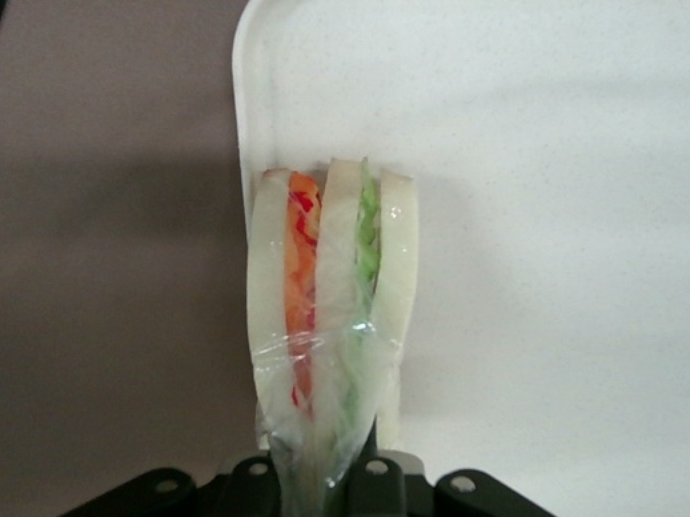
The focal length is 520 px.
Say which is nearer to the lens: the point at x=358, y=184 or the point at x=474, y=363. The point at x=358, y=184.
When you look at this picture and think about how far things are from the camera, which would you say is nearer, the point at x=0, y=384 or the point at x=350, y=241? The point at x=350, y=241.
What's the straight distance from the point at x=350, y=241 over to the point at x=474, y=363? ~0.097 m.
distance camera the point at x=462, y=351 ~0.211 m.
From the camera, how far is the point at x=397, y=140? ~0.186 m.
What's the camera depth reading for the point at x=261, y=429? ~0.128 m.
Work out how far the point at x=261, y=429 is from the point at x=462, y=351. ~0.108 m.
